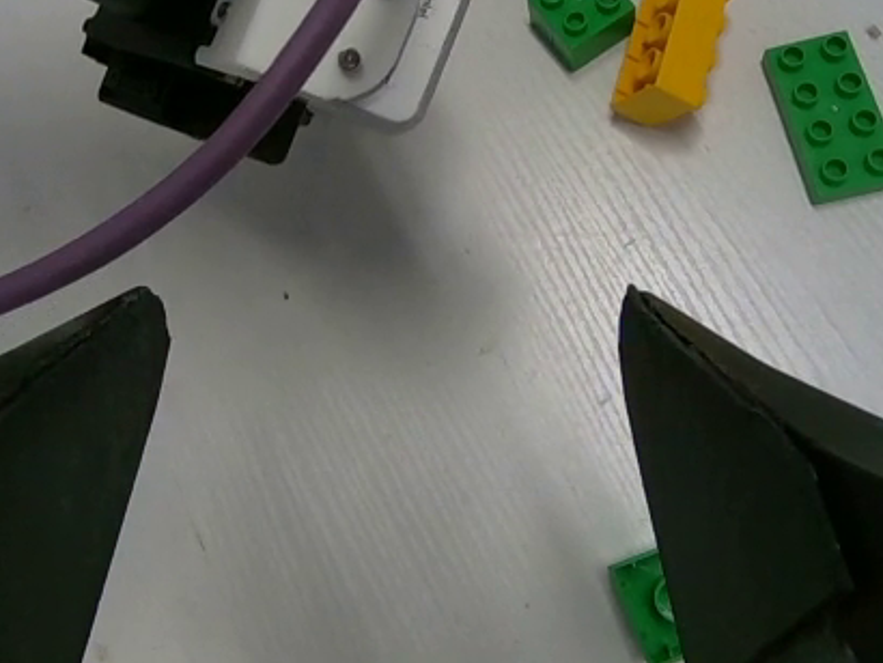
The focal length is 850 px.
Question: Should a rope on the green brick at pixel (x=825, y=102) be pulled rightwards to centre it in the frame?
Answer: no

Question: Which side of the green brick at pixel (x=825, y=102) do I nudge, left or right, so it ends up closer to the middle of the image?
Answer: right

